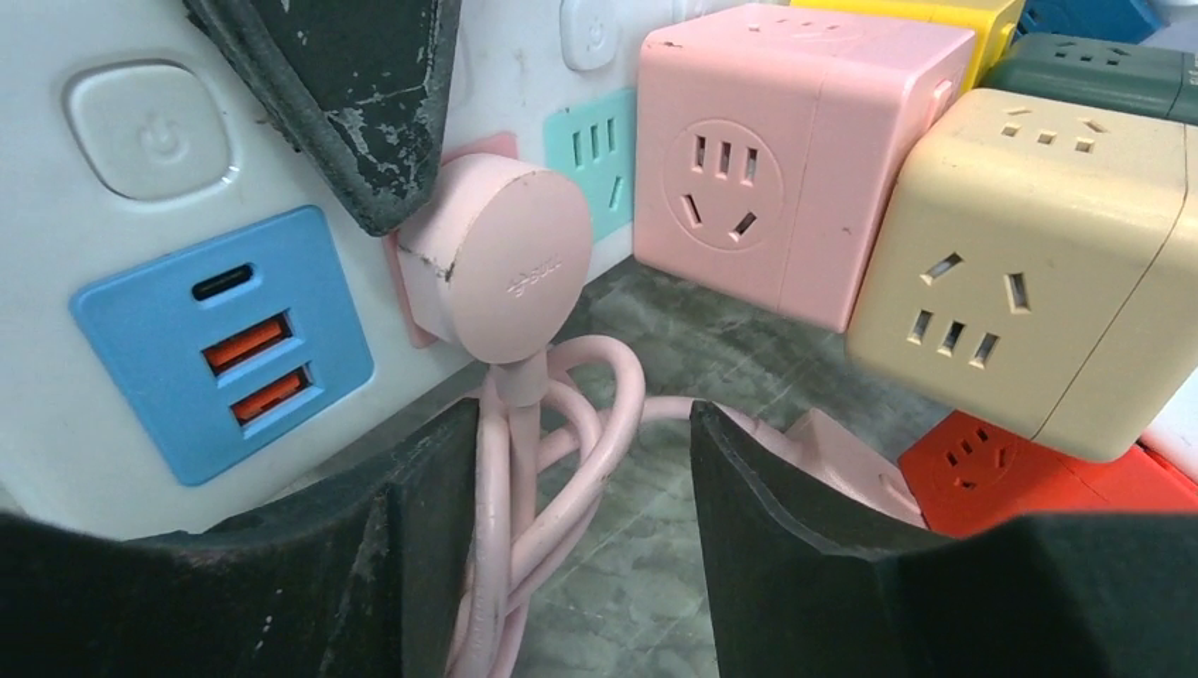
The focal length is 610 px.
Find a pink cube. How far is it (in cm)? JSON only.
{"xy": [763, 143], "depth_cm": 12.8}
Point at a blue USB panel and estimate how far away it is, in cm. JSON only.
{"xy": [219, 339], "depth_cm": 8.7}
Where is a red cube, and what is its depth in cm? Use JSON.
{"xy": [989, 475], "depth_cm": 20.4}
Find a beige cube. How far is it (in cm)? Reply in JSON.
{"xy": [1016, 267], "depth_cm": 11.2}
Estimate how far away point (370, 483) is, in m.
0.09
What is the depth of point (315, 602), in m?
0.06
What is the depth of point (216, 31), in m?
0.07
